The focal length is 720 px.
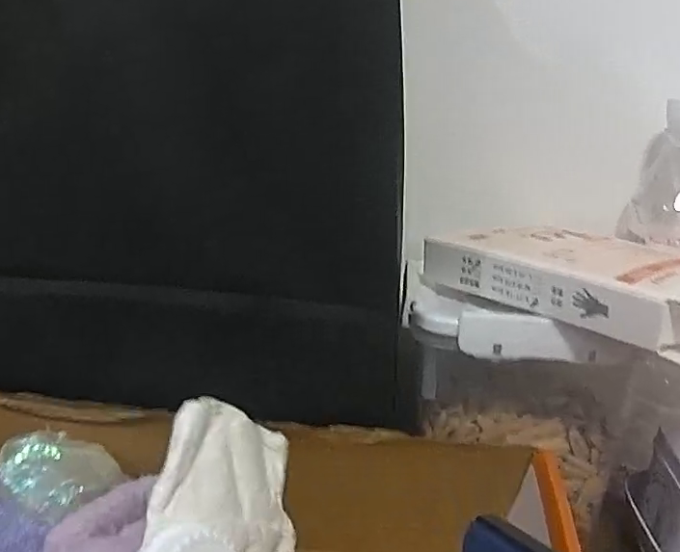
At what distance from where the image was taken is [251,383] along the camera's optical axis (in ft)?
1.041

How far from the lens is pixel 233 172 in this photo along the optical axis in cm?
29.8

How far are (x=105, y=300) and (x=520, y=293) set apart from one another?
0.187 metres

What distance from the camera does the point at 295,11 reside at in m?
0.275

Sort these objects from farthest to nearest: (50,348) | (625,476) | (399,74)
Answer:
(625,476)
(50,348)
(399,74)

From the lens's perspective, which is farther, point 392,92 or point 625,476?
point 625,476

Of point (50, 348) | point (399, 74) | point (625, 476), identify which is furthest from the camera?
point (625, 476)

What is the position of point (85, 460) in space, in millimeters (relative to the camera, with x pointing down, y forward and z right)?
(83, 300, -114)

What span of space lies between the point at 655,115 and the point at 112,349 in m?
0.320

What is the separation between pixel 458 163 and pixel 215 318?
0.171 m

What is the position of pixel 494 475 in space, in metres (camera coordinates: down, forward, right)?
(0.086, 0.303, 0.069)

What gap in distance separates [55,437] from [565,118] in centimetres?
31.6

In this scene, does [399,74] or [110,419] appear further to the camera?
[110,419]

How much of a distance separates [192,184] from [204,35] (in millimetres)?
65

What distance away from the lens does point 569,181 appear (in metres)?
0.394

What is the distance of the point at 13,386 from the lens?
33.8 centimetres

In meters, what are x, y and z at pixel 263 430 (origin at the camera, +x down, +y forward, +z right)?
(0.065, 0.298, -0.032)

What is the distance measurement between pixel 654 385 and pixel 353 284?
167 millimetres

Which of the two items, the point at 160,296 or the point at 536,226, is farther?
the point at 536,226

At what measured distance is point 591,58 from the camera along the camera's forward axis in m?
0.374

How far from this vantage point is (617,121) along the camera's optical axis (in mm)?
381

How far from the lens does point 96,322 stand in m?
0.324

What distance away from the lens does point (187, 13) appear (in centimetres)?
28.6
